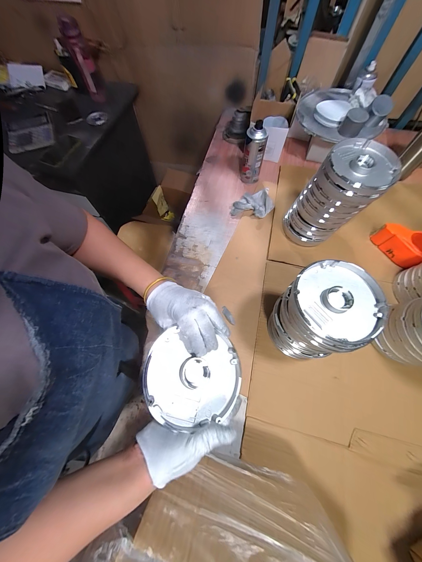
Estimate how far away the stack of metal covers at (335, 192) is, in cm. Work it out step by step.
Endpoints: (287, 236), (386, 146)
Actual size ≈ 34.2 cm
Size in pixels = √((386 − 287)² + (236 − 146)²) = 134 px
Focal length ≈ 200 px
Distance = focal length × actual size ÷ size in pixels = 200 × 34.2 ÷ 134 = 51.0 cm
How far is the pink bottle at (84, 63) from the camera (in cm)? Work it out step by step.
Endpoints: (61, 15), (96, 101)
Actual size ≈ 34.8 cm
Size in pixels = √((96 − 61)² + (101 − 15)²) = 93 px
Distance = focal length × actual size ÷ size in pixels = 200 × 34.8 ÷ 93 = 74.8 cm
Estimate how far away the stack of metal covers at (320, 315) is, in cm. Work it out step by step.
Endpoints: (272, 309), (389, 309)
Actual size ≈ 24.0 cm
Size in pixels = 389 − 272 = 117 px
Distance = focal length × actual size ÷ size in pixels = 200 × 24.0 ÷ 117 = 41.0 cm
